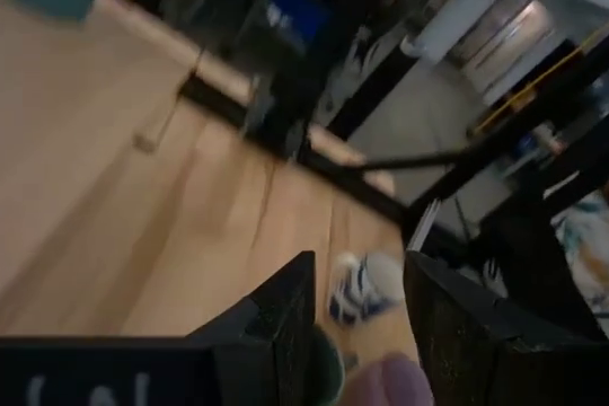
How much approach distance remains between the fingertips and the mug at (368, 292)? approx. 332 millimetres
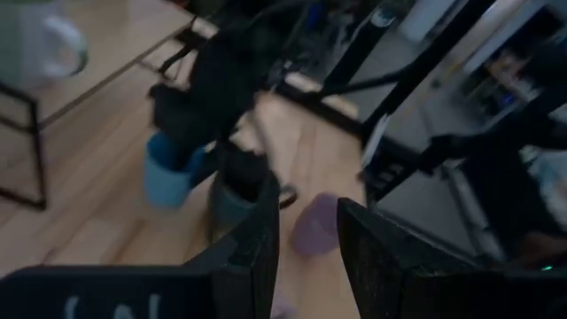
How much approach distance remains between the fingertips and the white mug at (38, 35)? approx. 181 millimetres
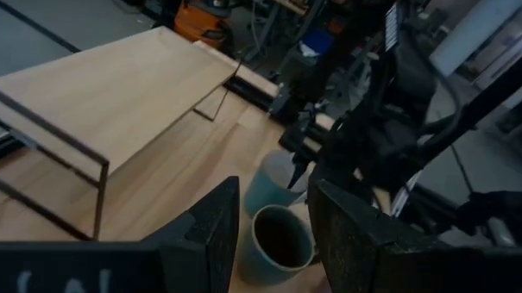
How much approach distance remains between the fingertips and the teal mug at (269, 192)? approx. 328 millimetres
